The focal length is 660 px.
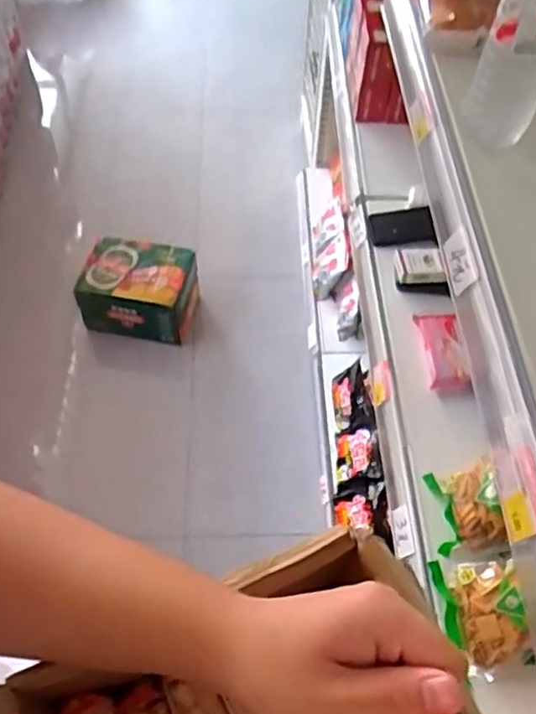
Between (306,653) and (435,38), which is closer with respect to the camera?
(306,653)

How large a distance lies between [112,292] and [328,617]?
1472mm

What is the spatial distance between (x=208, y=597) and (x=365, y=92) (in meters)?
1.14

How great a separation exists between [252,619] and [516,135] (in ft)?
1.93

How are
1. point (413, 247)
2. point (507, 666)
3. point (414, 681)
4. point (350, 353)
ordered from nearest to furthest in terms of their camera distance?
point (414, 681), point (507, 666), point (413, 247), point (350, 353)

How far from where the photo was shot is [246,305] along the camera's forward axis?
1.97 m

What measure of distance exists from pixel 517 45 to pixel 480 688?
69.8 cm

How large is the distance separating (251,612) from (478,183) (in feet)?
1.86

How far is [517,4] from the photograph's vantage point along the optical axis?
59.3cm

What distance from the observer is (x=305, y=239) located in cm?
183.8

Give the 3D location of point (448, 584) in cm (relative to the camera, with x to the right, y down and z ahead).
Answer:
(22.8, 29.0, 82.9)

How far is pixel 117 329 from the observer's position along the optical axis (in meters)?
1.76

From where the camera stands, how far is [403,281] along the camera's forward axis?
1090 millimetres

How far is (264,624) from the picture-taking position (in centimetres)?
31.3

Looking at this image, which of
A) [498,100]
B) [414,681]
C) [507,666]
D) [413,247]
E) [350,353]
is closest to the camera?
[414,681]

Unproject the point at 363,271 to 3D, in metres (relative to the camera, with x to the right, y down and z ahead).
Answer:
(0.169, -0.148, 1.184)

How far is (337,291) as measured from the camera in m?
1.66

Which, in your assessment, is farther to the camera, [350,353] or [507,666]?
[350,353]

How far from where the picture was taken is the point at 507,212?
724 mm

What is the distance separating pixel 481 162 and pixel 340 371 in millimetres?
885

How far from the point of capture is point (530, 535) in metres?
0.49

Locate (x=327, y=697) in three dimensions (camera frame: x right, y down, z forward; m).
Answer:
(0.026, 0.150, 0.285)

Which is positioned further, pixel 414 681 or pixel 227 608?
pixel 227 608
